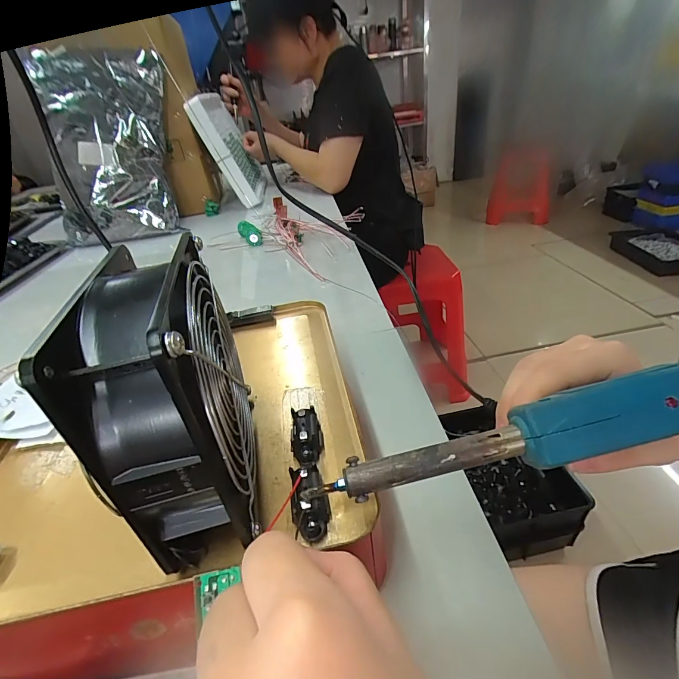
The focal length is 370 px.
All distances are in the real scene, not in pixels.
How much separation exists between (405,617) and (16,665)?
19.1 centimetres

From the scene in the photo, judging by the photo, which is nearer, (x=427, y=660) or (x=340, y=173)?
(x=427, y=660)

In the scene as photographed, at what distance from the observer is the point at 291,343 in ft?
1.029

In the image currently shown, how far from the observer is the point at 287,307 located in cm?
35.8

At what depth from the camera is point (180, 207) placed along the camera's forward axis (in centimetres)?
92.2

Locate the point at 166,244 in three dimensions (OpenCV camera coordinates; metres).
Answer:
(-0.383, -0.210, 0.826)

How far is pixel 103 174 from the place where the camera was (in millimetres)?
760

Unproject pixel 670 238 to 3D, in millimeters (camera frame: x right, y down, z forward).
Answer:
(1927, -588, 2172)

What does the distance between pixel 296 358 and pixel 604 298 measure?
209.2 centimetres

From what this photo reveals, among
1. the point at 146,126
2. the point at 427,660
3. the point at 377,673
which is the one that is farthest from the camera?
the point at 146,126

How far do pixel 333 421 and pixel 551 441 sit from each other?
0.399 ft

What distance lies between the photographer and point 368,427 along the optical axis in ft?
1.053

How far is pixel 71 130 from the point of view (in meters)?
0.763

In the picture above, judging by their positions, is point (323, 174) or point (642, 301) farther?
point (642, 301)

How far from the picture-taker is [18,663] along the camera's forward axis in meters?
0.178

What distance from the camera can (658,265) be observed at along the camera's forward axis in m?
1.948

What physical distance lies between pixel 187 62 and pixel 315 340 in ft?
3.302

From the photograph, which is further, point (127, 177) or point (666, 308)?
point (666, 308)

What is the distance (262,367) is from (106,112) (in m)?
0.773

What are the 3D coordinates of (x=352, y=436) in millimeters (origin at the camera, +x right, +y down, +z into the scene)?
(8, 59, 225)

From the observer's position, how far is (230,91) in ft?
3.383

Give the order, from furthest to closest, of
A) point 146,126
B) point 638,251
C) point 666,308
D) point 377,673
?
1. point 638,251
2. point 666,308
3. point 146,126
4. point 377,673

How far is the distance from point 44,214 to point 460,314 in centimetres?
138.7
